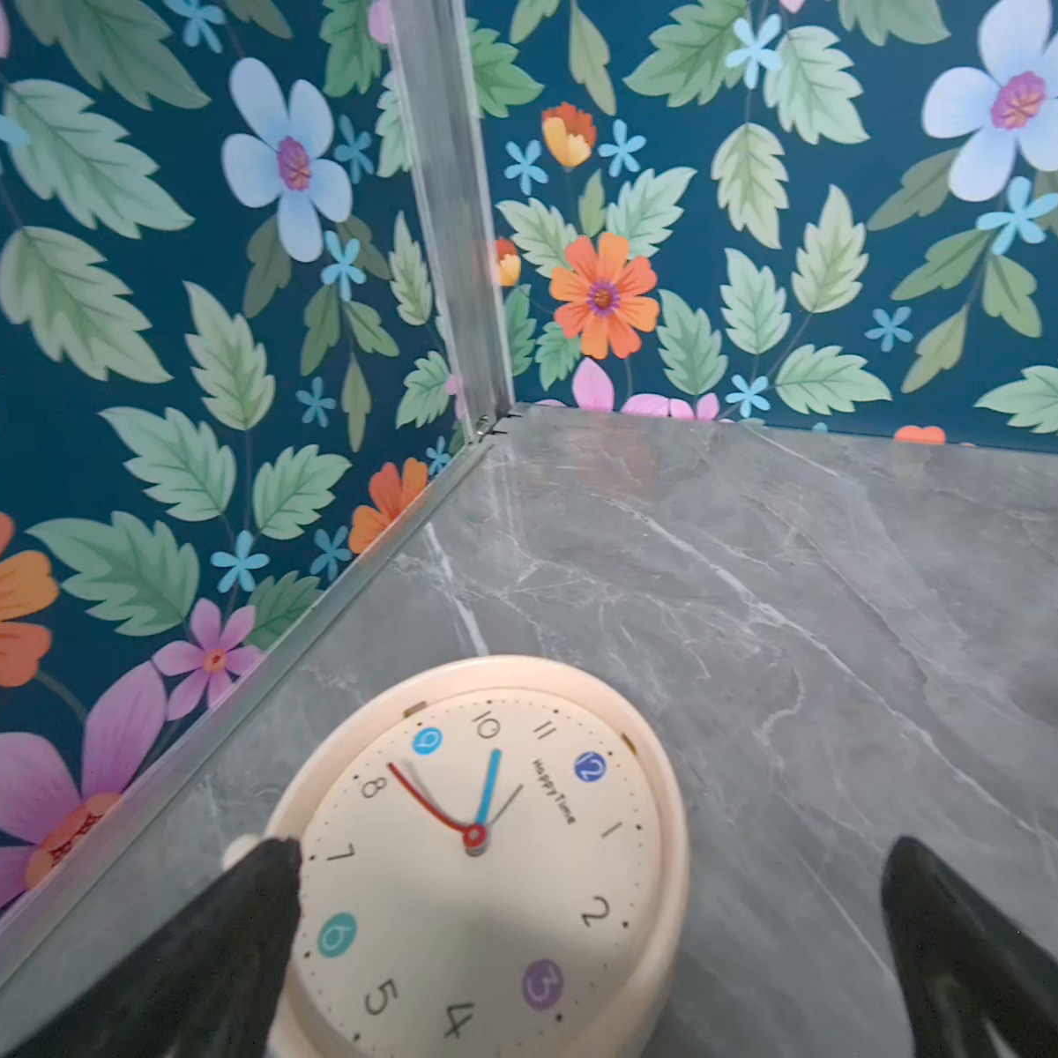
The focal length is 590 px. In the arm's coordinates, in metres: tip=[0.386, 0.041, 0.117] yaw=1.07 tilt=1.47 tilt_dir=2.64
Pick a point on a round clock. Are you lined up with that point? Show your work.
Round clock: pixel (513, 915)
Where the gripper would land, going straight down: below the image
Offset right in the image ≈ -0.024 m
Offset up in the image ≈ 0.031 m
Image right, in the arm's axes = (cos(yaw), sin(yaw)) = (cos(1.07), sin(1.07)) = (0.480, 0.877)
Image up, in the arm's axes = (-sin(yaw), cos(yaw)) = (-0.877, 0.480)
Move = offset right * image right + offset up * image up = -0.024 * (0.480, 0.877) + 0.031 * (-0.877, 0.480) = (-0.039, -0.006) m
New position = tip + move = (0.386, 0.041) + (-0.039, -0.006) = (0.347, 0.035) m
Distance to move = sqrt((-0.039)^2 + (-0.006)^2) = 0.039 m
Lined up (within 0.02 m)? 0.039 >= 0.02, so no
